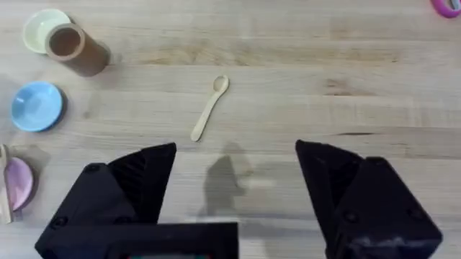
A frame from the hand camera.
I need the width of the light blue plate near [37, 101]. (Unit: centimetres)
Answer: 7.9 cm
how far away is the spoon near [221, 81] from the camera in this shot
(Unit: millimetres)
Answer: 405 mm
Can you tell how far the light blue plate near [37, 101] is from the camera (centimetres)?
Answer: 40.7 cm
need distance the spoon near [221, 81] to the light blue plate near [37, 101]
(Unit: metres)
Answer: 0.286 m
